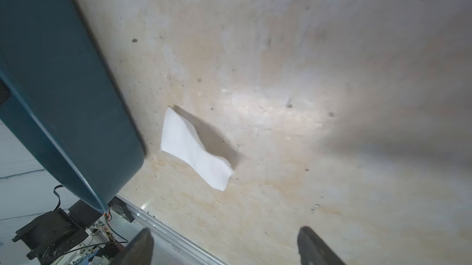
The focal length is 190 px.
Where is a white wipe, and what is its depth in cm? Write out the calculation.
Position in the image: (180, 141)
Endpoints: (163, 126), (230, 176)
Apparent size = √((230 − 163)² + (176 − 126)²) = 84 px
Real size ≈ 7.3 cm
Depth = focal length × real size / apparent size = 190 × 7.3 / 84 = 16.5 cm
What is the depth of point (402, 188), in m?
0.095
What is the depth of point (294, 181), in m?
0.129
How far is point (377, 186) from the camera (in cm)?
10.1
